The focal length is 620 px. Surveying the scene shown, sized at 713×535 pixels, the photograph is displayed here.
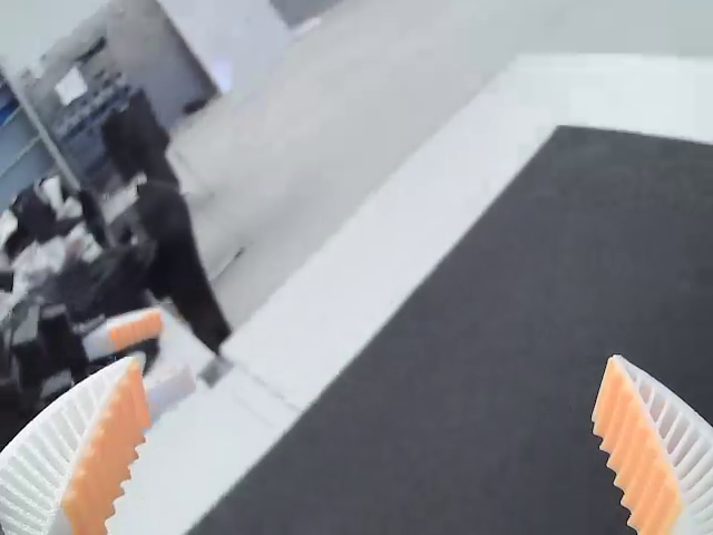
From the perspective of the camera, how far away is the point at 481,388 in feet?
1.906

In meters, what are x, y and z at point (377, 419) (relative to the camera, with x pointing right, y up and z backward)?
(0.013, -0.142, -0.618)

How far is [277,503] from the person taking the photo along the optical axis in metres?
0.587

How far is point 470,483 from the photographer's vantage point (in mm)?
504

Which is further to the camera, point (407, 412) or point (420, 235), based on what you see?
point (420, 235)

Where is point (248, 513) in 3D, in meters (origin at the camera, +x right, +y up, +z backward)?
(-0.121, -0.244, -0.592)

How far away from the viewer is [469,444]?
0.538 metres

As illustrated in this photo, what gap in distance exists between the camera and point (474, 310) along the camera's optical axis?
67.1 centimetres

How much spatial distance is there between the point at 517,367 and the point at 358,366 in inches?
7.72

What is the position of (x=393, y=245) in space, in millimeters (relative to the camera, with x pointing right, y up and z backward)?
(40, 49, -864)

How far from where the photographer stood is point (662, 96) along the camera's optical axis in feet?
2.701

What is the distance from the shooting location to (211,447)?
2.310ft

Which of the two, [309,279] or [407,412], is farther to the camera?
[309,279]

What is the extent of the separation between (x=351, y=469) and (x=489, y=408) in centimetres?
14.8

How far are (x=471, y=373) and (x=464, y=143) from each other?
517 mm

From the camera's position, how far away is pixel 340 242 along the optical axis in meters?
0.941

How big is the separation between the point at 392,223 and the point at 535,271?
0.967 ft

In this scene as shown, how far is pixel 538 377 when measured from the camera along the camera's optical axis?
21.80 inches

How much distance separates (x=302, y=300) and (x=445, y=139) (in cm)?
39.7

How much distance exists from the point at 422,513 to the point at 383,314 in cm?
30.0

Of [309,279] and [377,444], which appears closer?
[377,444]
